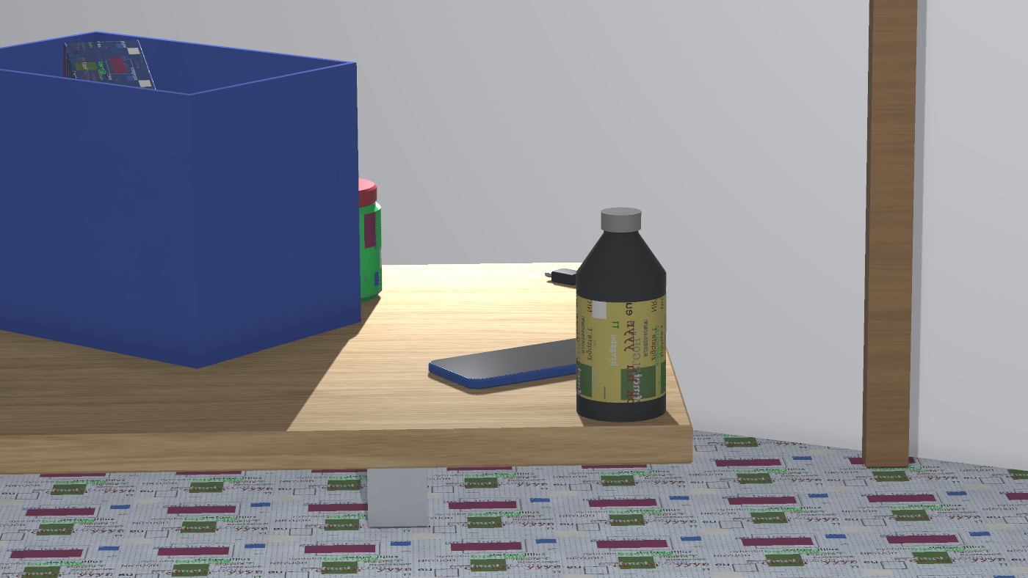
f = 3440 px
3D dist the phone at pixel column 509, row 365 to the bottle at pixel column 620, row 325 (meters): 0.2
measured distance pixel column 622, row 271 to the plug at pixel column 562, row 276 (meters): 0.5
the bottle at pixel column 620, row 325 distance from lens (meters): 2.5
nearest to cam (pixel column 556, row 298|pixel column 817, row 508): pixel column 556, row 298
